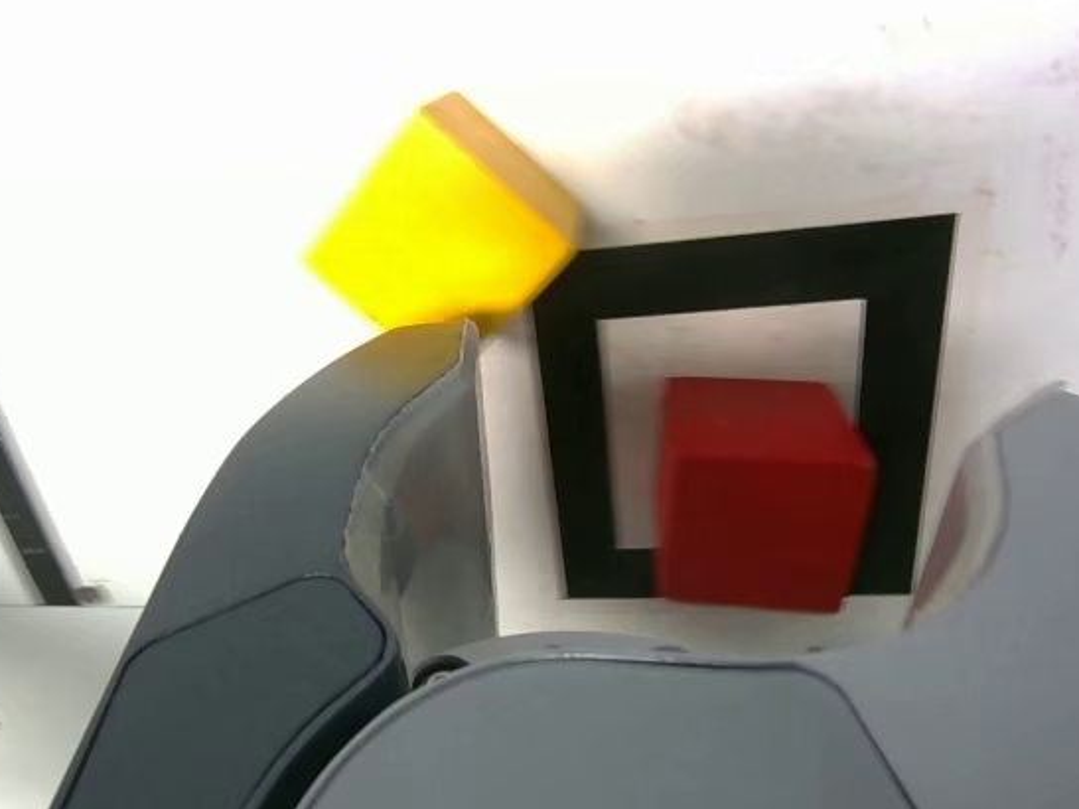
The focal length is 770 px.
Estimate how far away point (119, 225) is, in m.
0.203
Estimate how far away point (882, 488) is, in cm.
20.0
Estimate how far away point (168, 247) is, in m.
0.203
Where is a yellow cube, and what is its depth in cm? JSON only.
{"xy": [456, 227], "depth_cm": 14.8}
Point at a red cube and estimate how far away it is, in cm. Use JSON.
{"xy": [766, 468], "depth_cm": 16.0}
